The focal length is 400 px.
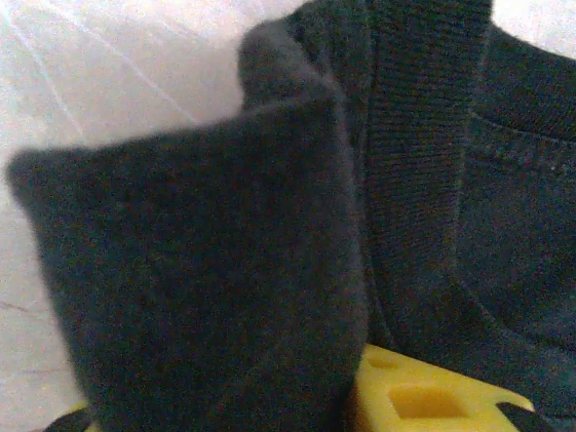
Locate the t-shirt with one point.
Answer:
(207,291)

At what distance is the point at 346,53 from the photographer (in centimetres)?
6.9

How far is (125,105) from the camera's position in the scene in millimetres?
68

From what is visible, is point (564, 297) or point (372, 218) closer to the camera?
point (372, 218)

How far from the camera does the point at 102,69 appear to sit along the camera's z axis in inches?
2.59

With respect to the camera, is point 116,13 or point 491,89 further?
point 491,89

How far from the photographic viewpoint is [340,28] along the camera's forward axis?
0.069m

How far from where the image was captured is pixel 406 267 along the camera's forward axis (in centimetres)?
9.0

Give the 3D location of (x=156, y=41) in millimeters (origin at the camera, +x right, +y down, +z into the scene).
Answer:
(-22, -29, 67)

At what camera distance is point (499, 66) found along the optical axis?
0.306ft

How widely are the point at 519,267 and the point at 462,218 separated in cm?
2.8

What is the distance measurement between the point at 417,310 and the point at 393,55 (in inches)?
2.32

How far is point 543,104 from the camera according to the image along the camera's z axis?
0.099 m

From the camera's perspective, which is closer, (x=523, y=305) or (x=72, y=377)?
(x=72, y=377)

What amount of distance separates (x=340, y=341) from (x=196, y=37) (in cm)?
5.8

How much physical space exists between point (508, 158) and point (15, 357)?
116 millimetres

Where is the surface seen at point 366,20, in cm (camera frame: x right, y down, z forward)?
(1.3, -3.4, 6.9)

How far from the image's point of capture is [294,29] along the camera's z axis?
0.071m
